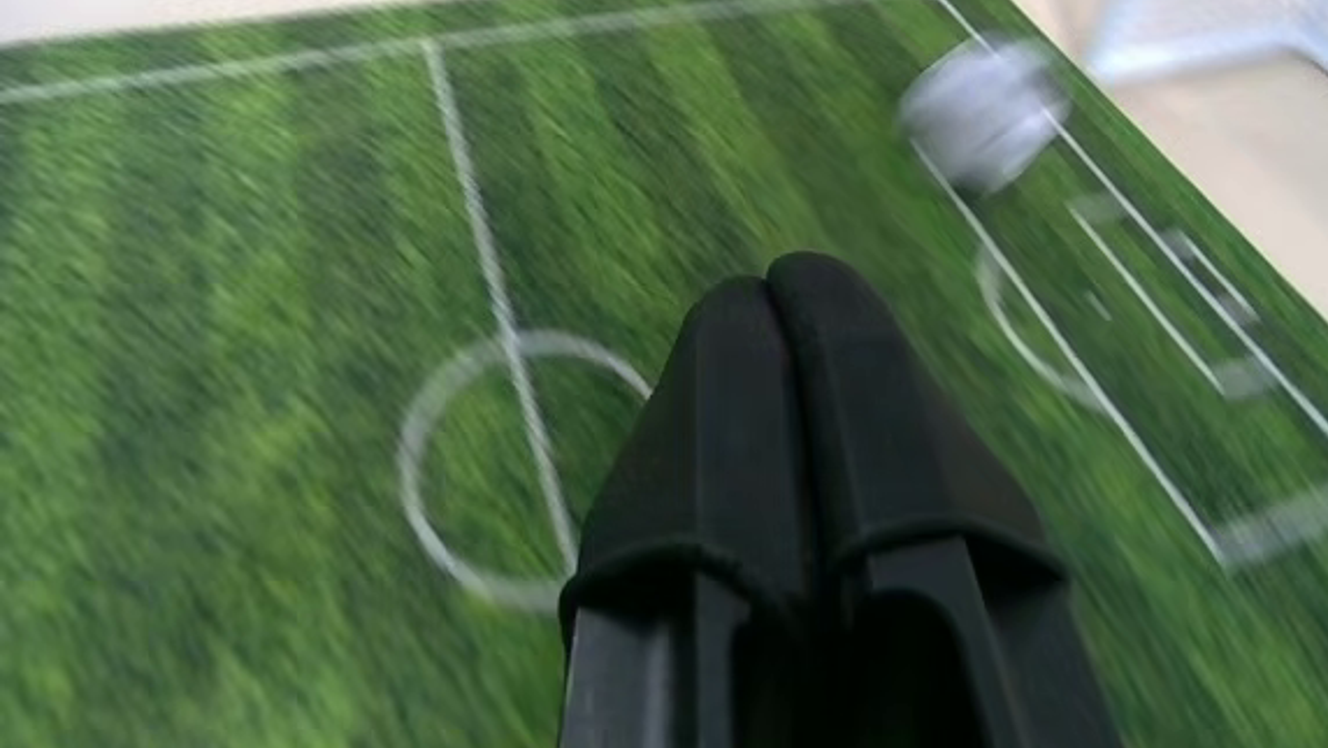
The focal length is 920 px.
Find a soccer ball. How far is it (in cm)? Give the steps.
Position in the image: (983, 112)
Opposite edges: (932, 163), (1045, 49)
Size in the image = sqrt((1045 - 932)^2 + (163 - 49)^2) = 161 px
True size: about 3.1 cm
Depth = focal length * true size / size in the image = 920 * 3.1 / 161 = 17.7 cm
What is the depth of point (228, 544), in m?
0.109
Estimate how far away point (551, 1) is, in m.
0.192
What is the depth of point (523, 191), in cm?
15.3
